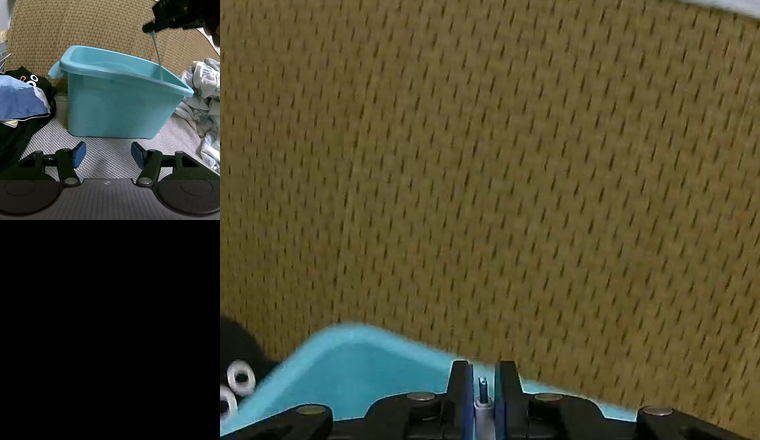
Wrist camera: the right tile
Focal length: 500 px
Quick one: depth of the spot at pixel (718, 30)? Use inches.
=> Maybe 11.3 inches.
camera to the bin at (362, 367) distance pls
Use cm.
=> Around 30.6 centimeters.
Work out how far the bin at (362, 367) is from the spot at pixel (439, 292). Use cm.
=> It's about 9.9 centimeters.
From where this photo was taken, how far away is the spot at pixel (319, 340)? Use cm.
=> Roughly 29.5 centimeters from the viewpoint.
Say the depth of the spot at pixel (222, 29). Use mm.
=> Roughly 380 millimeters.
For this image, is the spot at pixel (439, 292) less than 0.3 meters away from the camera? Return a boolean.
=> false
